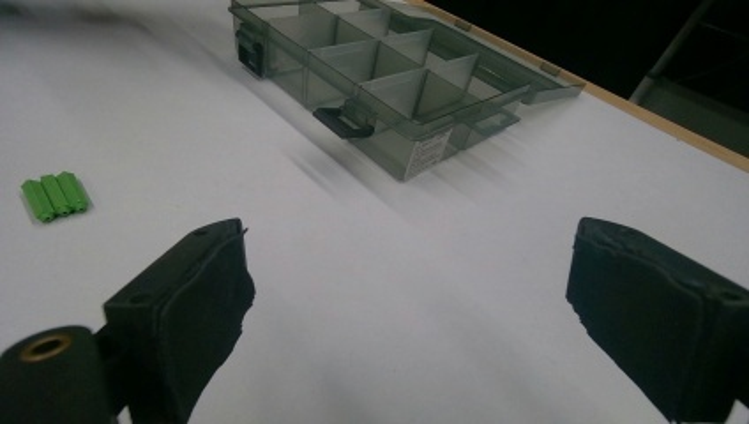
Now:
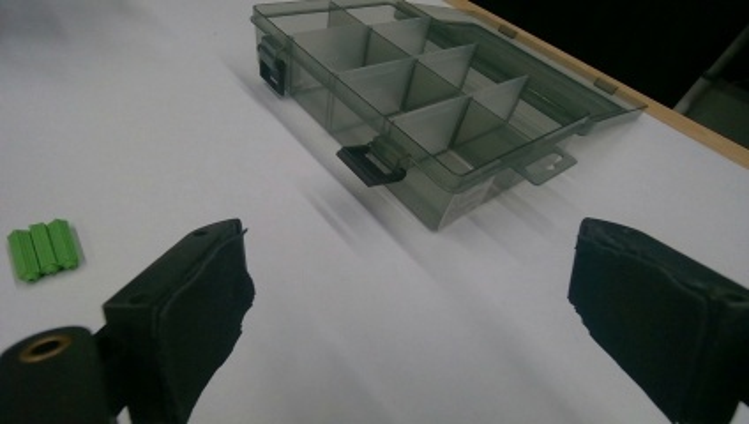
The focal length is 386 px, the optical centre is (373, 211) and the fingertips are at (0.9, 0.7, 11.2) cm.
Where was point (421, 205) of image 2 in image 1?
[389, 162]
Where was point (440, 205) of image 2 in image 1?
[405, 158]
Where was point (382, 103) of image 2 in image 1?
[352, 76]
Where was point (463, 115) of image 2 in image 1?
[423, 85]
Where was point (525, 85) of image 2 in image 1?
[476, 63]
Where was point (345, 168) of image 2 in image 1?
[320, 129]
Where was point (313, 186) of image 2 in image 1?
[293, 148]
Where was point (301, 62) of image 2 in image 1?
[277, 43]
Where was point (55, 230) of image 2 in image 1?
[64, 181]
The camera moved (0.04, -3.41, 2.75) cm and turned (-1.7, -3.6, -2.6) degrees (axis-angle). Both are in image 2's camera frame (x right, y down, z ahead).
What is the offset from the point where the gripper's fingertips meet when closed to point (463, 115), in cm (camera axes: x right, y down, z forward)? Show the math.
Same point in image 1: (423, 85)
Lens distortion: small
With the camera's turn undone = (423, 85) rotated by (1.7, 3.6, 2.6) degrees = (455, 74)
Disparity in y = 74 − 115 = -41 px
Pixels from centre = 74 − 211 = -137 px
Depth = (focal length × move down − pixels from centre × move ahead) ÷ disparity = (386 × (-3.41) − (-137) × 2.75) ÷ (-41) = (-1316.26 − (-376.75)) ÷ (-41) = -939.51 ÷ (-41) = 22.9 cm
Right of the camera = (x − centre x) × depth ÷ focal length = (463 − 373) × 22.9 ÷ 386 = 5.3 cm
Down from the camera = (y − centre y) × depth ÷ focal length = (115 − 211) × 22.9 ÷ 386 = -5.7 cm
Offset = (right, down, depth) − fingertips = (5.3, -5.7, 22.9) − (0.9, 0.7, 11.2) = (4.4, -6.4, 11.7) cm
Between the fingers? no
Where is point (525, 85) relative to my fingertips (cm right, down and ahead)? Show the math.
Same point in image 1: (476, 63)
Lens distortion: small
With the camera's turn undone = (476, 63) rotated by (1.7, 3.6, 2.6) degrees = (511, 52)
Disparity in y = 52 − 85 = -33 px
Pixels from centre = 52 − 211 = -159 px
Depth = (focal length × move down − pixels from centre × move ahead) ÷ disparity = (386 × (-3.41) − (-159) × 2.75) ÷ (-33) = (-1316.26 − (-437.25)) ÷ (-33) = -879.01 ÷ (-33) = 26.6 cm
Right of the camera = (x − centre x) × depth ÷ focal length = (525 − 373) × 26.6 ÷ 386 = 10.5 cm
Down from the camera = (y − centre y) × depth ÷ focal length = (85 − 211) × 26.6 ÷ 386 = -8.7 cm
Offset = (right, down, depth) − fingertips = (10.5, -8.7, 26.6) − (0.9, 0.7, 11.2) = (9.6, -9.4, 15.4) cm
Between the fingers? no
